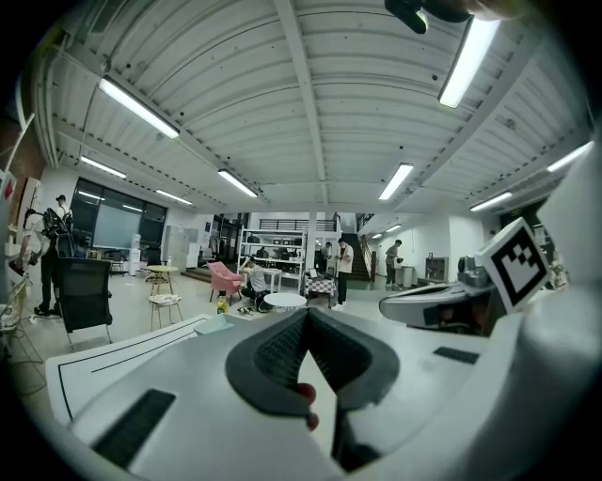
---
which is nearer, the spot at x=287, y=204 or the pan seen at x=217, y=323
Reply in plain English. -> The pan seen at x=217, y=323 is the nearer one.
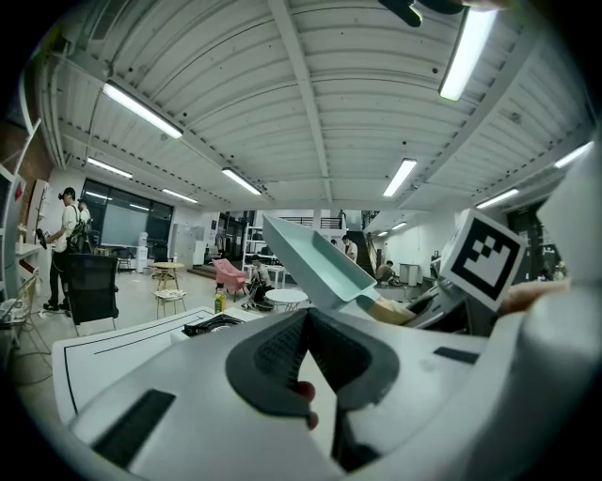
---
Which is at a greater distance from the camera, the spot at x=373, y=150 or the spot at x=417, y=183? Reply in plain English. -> The farther one is the spot at x=417, y=183.
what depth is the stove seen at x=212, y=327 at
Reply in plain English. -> Somewhere near 0.43 m.
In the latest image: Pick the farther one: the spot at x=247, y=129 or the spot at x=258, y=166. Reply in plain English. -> Looks like the spot at x=258, y=166.
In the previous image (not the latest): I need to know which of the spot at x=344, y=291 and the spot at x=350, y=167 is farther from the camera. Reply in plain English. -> The spot at x=344, y=291.
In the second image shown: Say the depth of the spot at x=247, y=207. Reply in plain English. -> About 4.71 m from the camera.
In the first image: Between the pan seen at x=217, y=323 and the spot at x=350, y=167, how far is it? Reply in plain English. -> 2.92 m
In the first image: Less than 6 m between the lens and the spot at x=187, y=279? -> yes
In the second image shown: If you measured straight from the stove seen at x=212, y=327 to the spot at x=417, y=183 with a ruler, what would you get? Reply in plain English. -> I'd say 3.75 m.
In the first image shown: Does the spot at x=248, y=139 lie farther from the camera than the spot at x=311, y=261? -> no
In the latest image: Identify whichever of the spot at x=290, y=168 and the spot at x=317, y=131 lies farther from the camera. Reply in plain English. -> The spot at x=290, y=168 sits farther back.
